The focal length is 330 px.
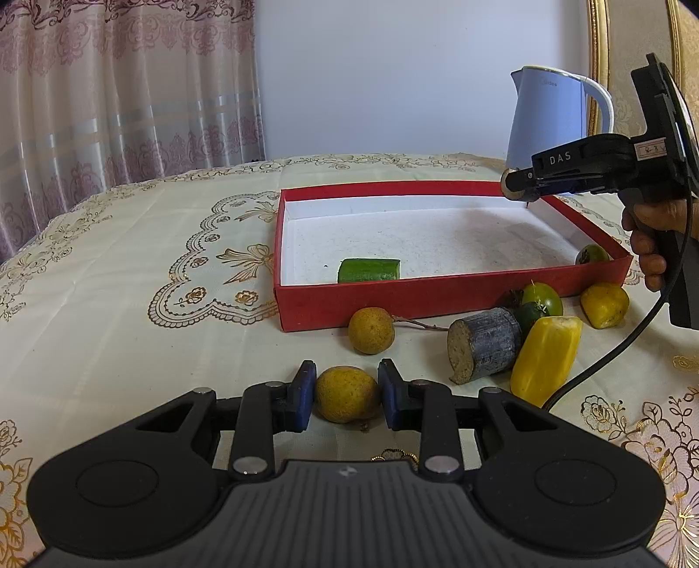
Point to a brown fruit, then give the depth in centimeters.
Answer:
(371, 330), 17.8 centimeters

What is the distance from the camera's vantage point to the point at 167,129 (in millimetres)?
813

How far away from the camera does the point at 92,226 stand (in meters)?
0.38

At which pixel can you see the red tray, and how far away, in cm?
[393, 299], 19.5 cm

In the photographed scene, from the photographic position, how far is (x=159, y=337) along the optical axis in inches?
7.79

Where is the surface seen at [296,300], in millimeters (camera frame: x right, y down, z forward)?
(-30, 6, 188)

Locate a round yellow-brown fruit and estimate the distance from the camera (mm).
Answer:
(346, 394), 132 mm

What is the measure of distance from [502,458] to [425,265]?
8.52 inches

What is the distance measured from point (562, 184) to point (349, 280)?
0.20 metres

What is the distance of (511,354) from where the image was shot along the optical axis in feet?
0.51

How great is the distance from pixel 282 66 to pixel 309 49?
13.1 cm

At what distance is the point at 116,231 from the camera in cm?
36.0

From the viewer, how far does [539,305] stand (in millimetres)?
158

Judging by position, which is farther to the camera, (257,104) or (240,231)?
(257,104)

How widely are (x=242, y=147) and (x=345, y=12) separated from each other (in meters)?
0.71

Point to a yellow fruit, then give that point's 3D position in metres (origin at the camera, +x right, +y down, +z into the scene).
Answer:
[605,305], at (0.196, 0.011, 0.192)

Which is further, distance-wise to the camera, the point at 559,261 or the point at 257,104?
the point at 257,104

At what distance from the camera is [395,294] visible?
0.631ft

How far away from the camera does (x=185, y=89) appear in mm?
840

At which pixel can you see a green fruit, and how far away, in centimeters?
(591, 254), 22.7 centimeters

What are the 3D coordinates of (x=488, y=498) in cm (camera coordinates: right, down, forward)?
(2.6, 3.8, 4.7)

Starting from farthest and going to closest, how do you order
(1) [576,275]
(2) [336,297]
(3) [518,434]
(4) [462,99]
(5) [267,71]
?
(5) [267,71], (4) [462,99], (1) [576,275], (2) [336,297], (3) [518,434]

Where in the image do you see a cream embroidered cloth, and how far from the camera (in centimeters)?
[131,284], 25.2 centimeters
